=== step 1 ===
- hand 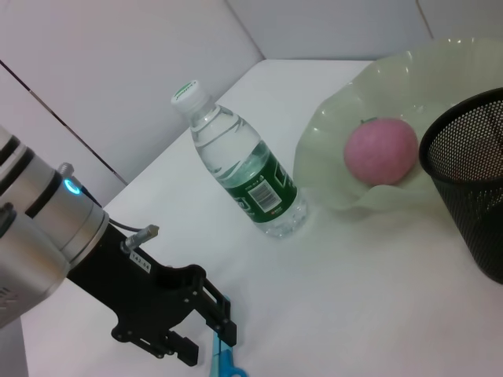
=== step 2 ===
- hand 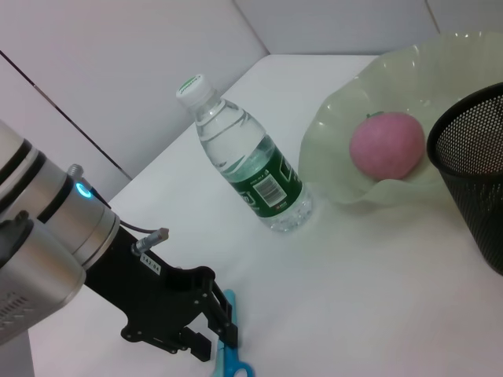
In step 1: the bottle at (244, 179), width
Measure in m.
around 0.058 m

